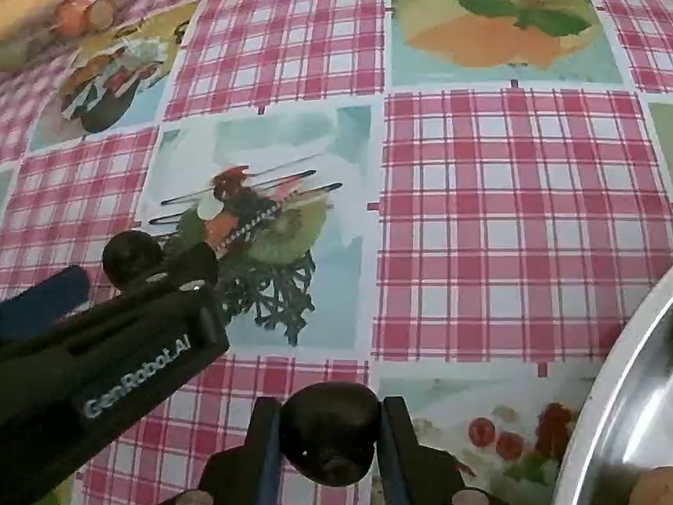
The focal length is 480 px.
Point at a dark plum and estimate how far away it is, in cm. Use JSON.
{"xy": [333, 434], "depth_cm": 10.9}
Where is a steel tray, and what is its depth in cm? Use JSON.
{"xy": [624, 377], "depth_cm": 11.8}
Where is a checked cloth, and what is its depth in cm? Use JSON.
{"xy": [514, 189], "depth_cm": 18.1}
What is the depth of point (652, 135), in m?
0.172
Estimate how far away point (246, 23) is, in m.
0.261
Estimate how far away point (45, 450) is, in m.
0.081
